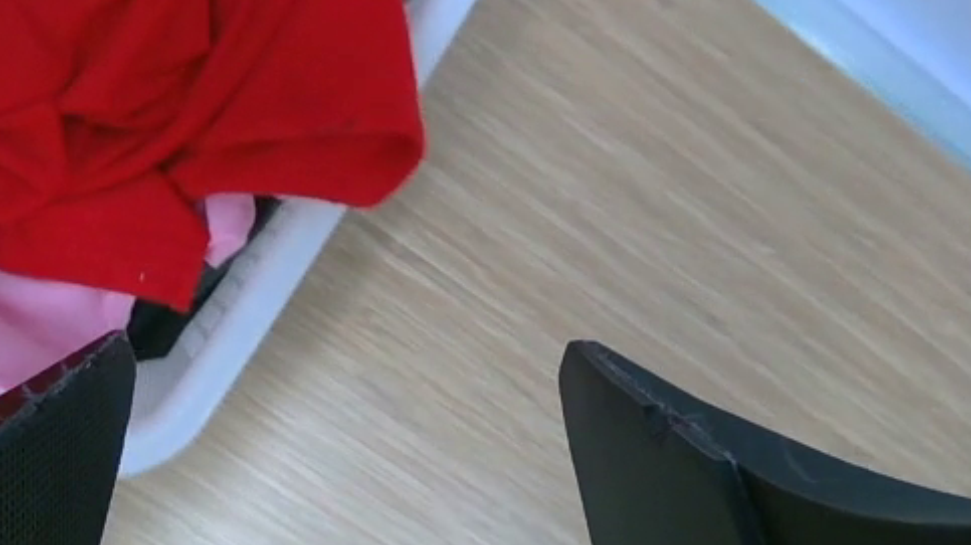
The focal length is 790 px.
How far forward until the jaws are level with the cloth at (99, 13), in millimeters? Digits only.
148
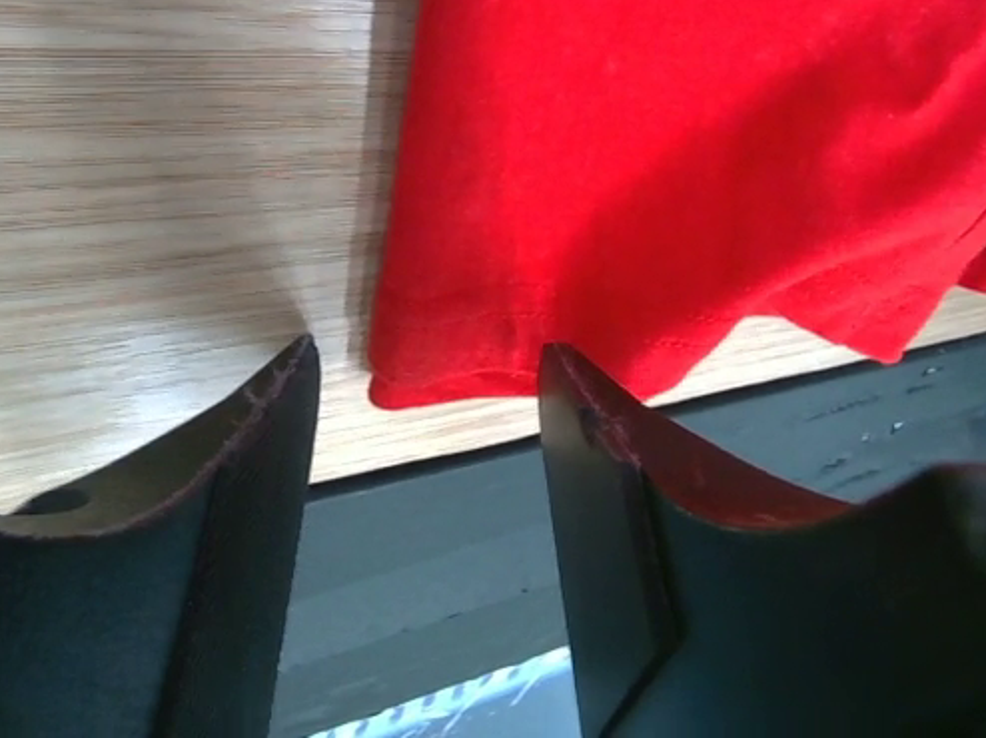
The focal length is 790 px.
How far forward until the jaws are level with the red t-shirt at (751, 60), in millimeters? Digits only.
44
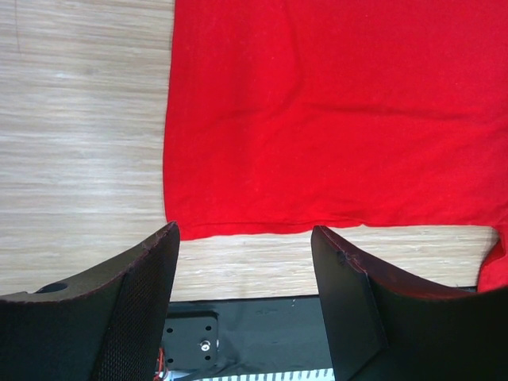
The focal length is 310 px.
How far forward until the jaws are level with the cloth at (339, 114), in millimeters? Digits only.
161
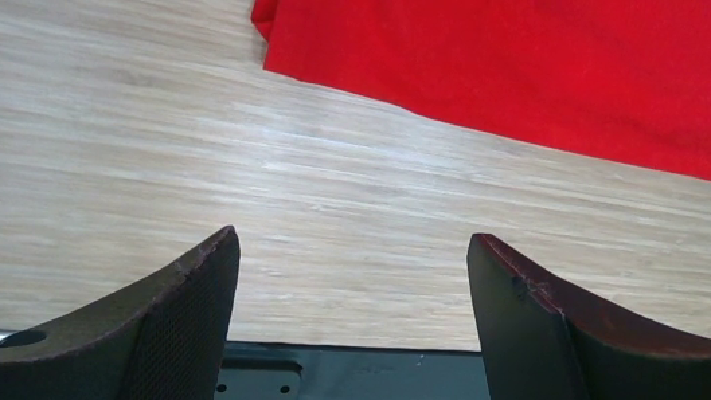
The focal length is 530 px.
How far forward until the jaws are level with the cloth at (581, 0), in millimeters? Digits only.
189
